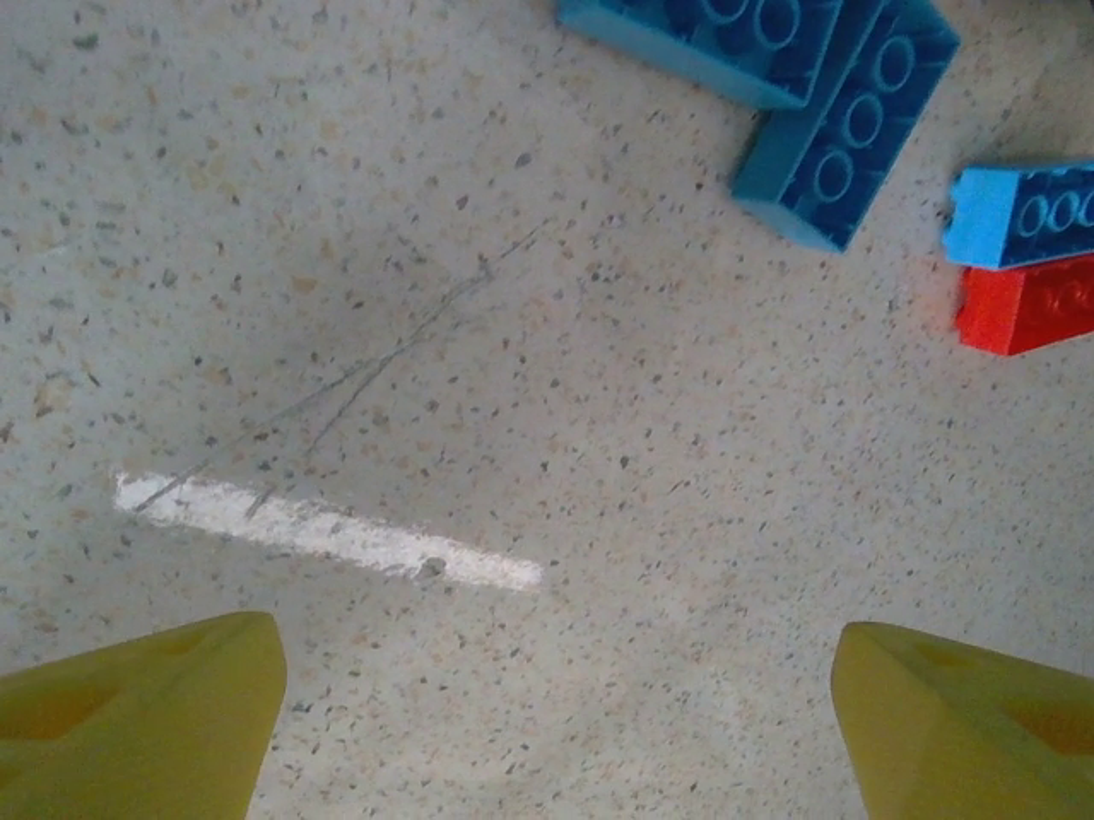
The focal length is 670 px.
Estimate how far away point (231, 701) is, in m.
0.08
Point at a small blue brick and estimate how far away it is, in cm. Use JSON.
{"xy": [1019, 214], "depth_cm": 21.3}
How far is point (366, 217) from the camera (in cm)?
15.7
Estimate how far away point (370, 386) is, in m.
0.17
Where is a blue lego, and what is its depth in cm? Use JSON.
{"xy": [817, 163], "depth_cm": 17.5}
